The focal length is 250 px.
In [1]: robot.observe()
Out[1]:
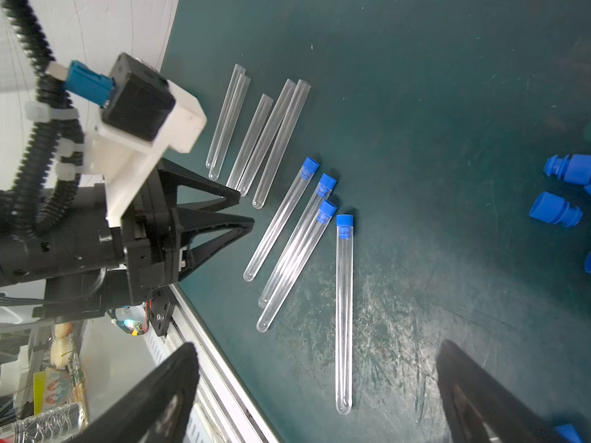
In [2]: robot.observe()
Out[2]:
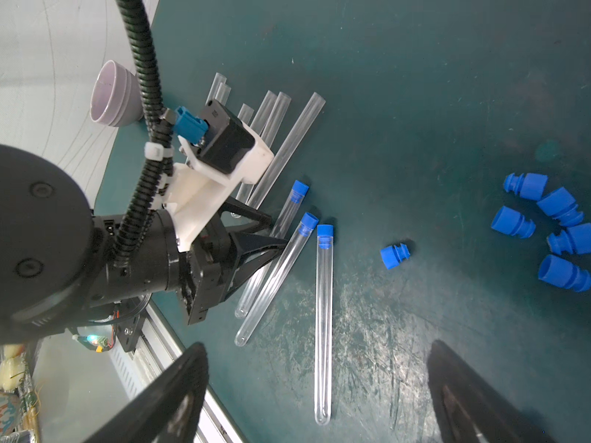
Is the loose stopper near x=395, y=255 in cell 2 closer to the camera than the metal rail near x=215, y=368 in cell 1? Yes.
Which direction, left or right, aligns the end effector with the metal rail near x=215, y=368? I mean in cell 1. Left.
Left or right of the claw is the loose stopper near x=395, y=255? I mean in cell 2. Right.
